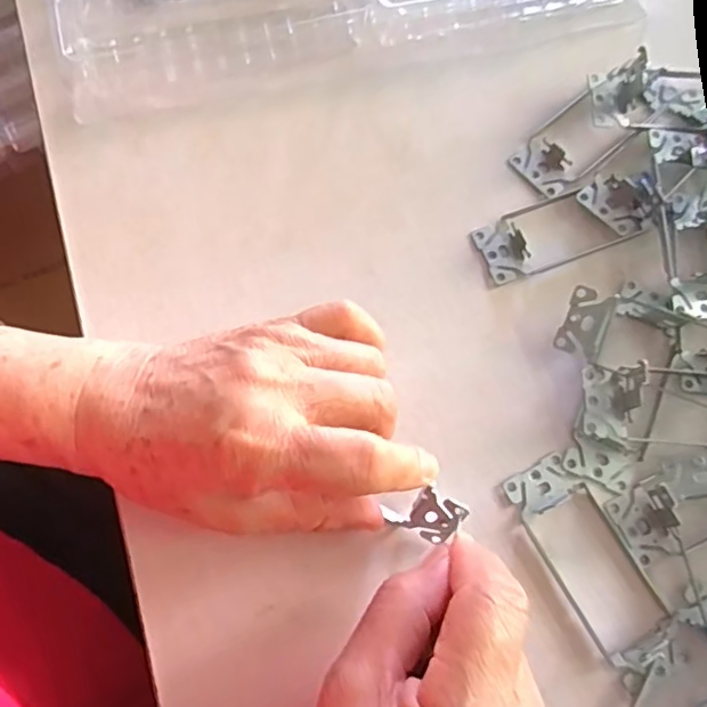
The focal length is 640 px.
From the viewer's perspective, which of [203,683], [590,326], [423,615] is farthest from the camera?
[590,326]

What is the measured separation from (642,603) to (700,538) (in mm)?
41

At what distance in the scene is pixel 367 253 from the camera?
332 mm

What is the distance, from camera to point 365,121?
0.35 metres

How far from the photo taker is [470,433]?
30.9 centimetres

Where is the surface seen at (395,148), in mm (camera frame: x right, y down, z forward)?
(23, -113, 350)

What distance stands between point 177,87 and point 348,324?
0.18 metres

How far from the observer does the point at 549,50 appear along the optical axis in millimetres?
369

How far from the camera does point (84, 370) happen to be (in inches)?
10.69

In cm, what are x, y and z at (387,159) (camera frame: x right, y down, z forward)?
(1.8, -10.6, 34.8)

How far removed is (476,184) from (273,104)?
0.400 feet

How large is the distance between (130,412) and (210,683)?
12.4cm

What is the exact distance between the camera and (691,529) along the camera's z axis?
297 millimetres

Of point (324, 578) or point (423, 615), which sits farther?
point (324, 578)

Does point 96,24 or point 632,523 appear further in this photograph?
point 96,24

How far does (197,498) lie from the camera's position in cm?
25.2

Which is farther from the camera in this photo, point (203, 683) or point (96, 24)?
point (96, 24)

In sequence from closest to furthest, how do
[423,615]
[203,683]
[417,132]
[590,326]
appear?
[423,615] → [203,683] → [590,326] → [417,132]

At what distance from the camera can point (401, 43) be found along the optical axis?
0.37 metres

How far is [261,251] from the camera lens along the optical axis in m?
0.33

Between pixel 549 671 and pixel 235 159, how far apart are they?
29.6 cm

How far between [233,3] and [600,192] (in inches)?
9.29

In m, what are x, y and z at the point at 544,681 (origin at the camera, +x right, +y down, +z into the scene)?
(0.084, 0.144, 0.279)
